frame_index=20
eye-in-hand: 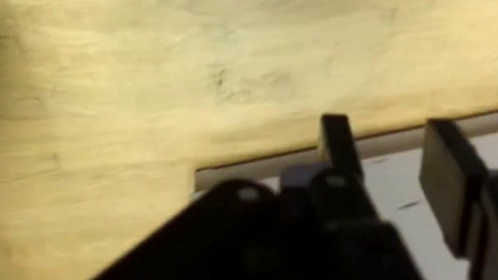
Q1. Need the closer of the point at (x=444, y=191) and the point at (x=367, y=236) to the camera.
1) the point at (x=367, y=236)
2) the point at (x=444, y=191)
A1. 1

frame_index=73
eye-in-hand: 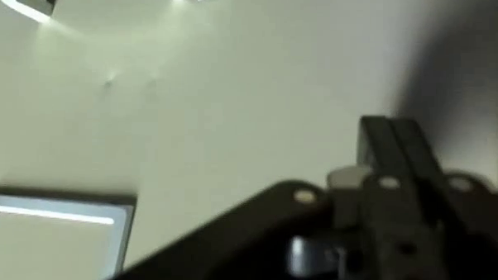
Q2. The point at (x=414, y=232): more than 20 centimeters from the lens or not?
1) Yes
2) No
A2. 2

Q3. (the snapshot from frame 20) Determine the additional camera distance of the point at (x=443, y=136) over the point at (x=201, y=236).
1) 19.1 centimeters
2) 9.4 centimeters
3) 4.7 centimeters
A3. 3

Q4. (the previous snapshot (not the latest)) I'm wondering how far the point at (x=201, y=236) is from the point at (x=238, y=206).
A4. 1.2 centimeters

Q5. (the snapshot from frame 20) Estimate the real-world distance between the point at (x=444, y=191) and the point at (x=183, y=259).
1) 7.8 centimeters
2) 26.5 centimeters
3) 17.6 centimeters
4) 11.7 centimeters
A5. 1

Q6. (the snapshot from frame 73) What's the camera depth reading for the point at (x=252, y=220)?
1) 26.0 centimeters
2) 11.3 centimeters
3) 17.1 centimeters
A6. 2

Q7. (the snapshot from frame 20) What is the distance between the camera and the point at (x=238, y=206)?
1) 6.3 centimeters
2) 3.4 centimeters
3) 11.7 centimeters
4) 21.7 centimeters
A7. 3

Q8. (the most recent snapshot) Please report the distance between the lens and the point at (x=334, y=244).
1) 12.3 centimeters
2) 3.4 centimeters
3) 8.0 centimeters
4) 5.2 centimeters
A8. 1

